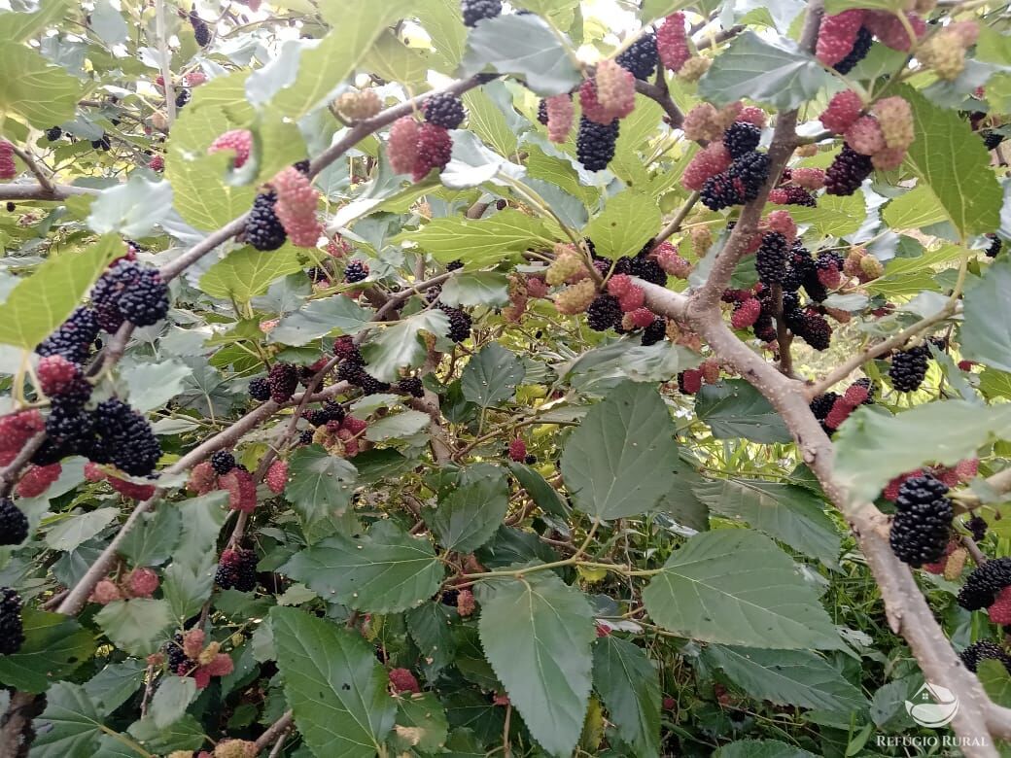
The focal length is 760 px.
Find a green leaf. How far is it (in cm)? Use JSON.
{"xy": [738, 596], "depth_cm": 30.0}
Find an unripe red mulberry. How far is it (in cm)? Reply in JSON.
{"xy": [297, 207], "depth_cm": 23.1}
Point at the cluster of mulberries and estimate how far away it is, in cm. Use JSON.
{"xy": [921, 521], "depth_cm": 21.5}
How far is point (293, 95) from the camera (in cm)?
21.2
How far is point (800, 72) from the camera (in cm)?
24.7
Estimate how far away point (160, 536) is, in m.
0.293
